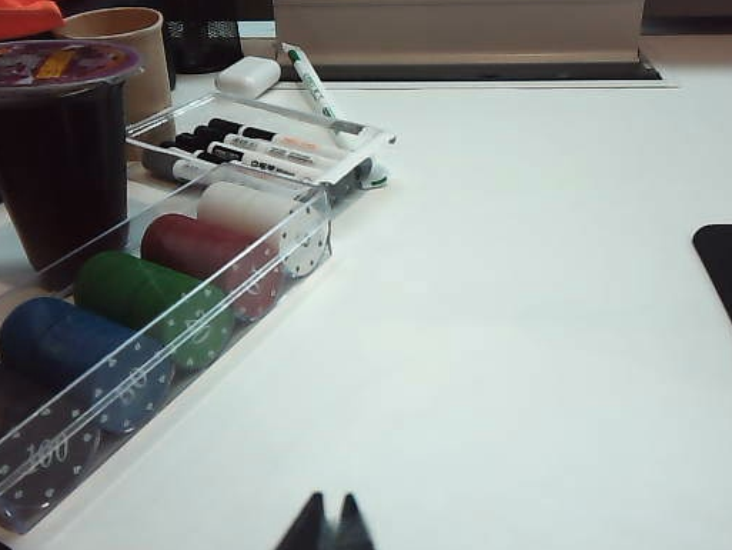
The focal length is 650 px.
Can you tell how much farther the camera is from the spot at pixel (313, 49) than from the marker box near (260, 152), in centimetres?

22.0

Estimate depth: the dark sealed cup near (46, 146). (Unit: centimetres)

30.2

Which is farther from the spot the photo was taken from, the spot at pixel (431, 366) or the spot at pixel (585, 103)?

spot at pixel (585, 103)

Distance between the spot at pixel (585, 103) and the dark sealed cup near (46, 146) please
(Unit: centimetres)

41.2

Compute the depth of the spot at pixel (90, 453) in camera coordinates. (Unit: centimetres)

25.3

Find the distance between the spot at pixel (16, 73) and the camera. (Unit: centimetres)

29.9

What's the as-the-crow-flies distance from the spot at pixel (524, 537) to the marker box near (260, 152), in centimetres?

30.7

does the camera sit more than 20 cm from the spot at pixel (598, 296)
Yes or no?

yes

